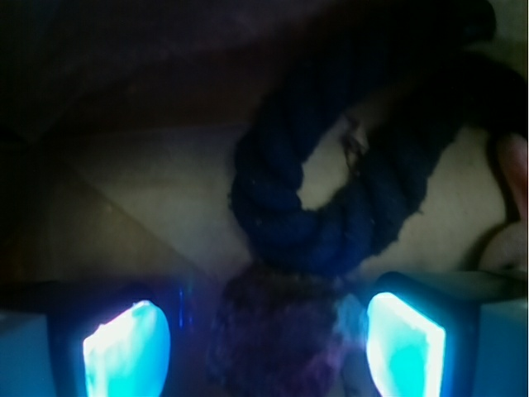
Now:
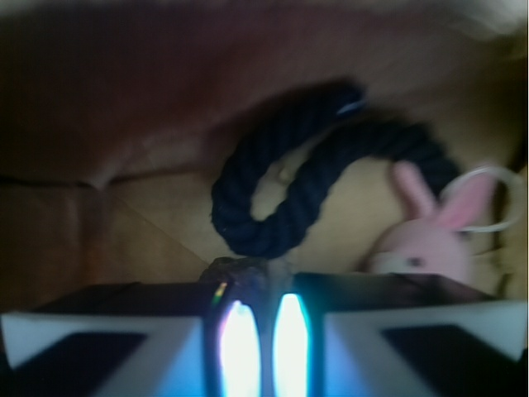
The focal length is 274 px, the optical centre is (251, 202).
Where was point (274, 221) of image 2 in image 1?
[344, 213]
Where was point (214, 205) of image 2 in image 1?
[237, 180]
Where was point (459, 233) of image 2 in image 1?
out of view
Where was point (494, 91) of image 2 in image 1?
out of view
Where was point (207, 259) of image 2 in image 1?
[217, 276]
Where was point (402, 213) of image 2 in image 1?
[505, 210]
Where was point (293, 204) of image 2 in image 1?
[379, 184]
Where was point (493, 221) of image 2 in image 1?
out of view
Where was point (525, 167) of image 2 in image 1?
out of view
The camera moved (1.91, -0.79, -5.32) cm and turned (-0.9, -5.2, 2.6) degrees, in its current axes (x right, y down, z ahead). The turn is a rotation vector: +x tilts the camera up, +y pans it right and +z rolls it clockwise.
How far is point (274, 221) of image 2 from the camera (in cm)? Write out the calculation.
Match in image 1: (344, 213)
Lens distortion: small
With the camera's turn undone = (344, 213) rotated by (0.9, 5.2, -2.6) degrees = (373, 204)
Disparity in x = 373 − 274 = 99 px
Pixels from centre = 373 − 251 = 122 px
Depth = (focal length × move right − pixels from centre × move ahead) ÷ disparity = (274 × 1.91 − 122 × (-5.32)) ÷ 99 = (523.34 − (-649.04)) ÷ 99 = 1172.38 ÷ 99 = 11.8 cm
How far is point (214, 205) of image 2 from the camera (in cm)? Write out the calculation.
Match in image 1: (237, 180)
Lens distortion: small
With the camera's turn undone = (237, 180) rotated by (0.9, 5.2, -2.6) degrees = (261, 176)
Disparity in x = 261 − 214 = 47 px
Pixels from centre = 261 − 251 = 10 px
Depth = (focal length × move right − pixels from centre × move ahead) ÷ disparity = (274 × 1.91 − 10 × (-5.32)) ÷ 47 = (523.34 − (-53.2)) ÷ 47 = 576.54 ÷ 47 = 12.3 cm
